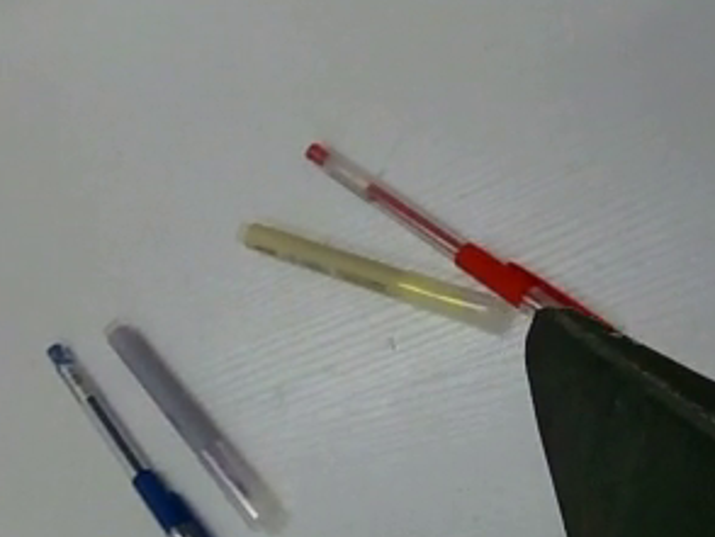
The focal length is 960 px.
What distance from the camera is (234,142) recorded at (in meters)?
0.42

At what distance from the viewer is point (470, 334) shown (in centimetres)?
35.1

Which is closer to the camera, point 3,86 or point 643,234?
point 643,234

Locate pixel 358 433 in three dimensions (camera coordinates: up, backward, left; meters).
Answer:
(-0.061, -0.364, 0.000)

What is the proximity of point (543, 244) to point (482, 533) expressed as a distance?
0.329 feet

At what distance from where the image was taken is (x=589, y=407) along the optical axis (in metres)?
0.13

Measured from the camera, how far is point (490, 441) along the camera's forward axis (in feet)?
1.11

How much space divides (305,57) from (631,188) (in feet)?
0.50

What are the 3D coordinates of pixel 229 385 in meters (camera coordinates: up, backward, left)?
(-0.048, -0.397, 0.053)

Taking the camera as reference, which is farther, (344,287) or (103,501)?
(103,501)

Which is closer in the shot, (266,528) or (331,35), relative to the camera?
(266,528)

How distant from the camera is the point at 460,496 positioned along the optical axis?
341 millimetres

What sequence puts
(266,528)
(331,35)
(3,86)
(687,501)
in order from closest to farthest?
(687,501)
(266,528)
(331,35)
(3,86)

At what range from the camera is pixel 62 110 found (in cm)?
48.3

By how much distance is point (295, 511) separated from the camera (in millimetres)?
371

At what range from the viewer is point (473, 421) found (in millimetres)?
344

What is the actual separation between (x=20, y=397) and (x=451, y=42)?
0.860ft

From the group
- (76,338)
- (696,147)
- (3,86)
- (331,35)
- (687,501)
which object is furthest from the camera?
(3,86)

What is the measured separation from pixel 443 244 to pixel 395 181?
0.118 feet

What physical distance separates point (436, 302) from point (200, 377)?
0.11 m

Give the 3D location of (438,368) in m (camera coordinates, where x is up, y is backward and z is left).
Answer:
(-0.035, -0.354, -0.028)

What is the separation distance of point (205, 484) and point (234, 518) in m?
0.02

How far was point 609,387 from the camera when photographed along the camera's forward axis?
0.399 ft
